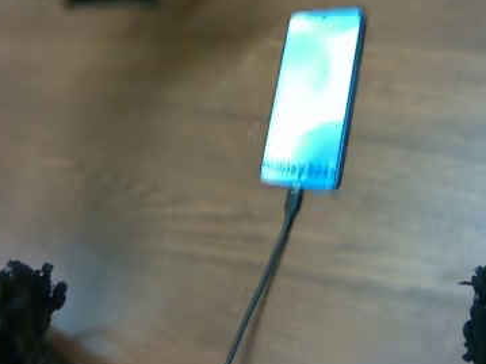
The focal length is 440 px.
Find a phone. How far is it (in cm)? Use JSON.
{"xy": [321, 54], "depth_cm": 39.3}
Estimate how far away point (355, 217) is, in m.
0.35
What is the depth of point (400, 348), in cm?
30.8
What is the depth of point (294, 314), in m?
0.35
